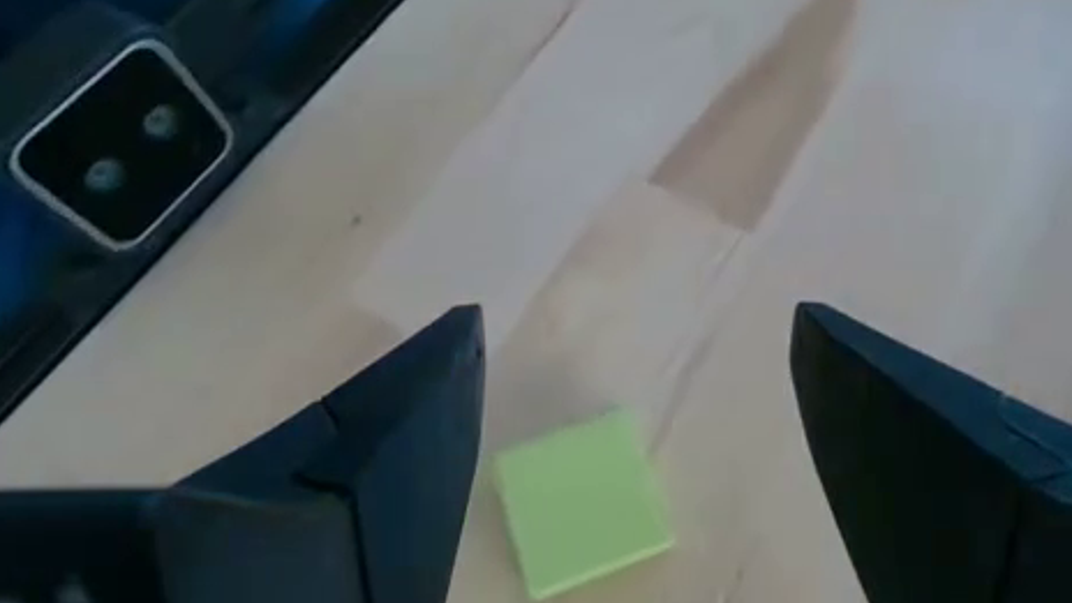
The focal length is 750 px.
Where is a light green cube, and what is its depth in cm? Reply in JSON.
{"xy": [581, 500], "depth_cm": 16.3}
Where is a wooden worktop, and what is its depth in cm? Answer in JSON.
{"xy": [909, 185], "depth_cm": 19.9}
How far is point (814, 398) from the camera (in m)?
0.096
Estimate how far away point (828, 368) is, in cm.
9.2
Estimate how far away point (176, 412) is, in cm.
18.0
